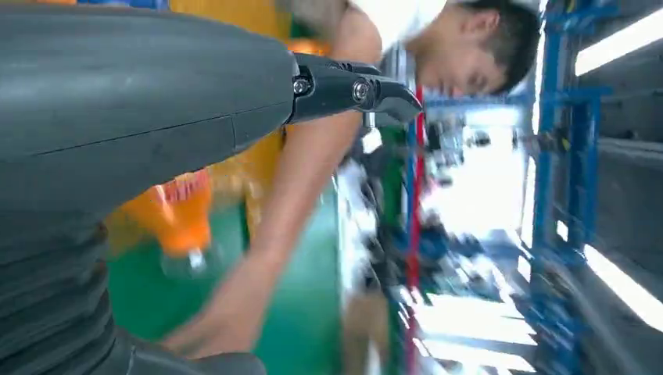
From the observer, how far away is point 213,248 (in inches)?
17.27

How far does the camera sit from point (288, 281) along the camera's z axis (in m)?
0.655
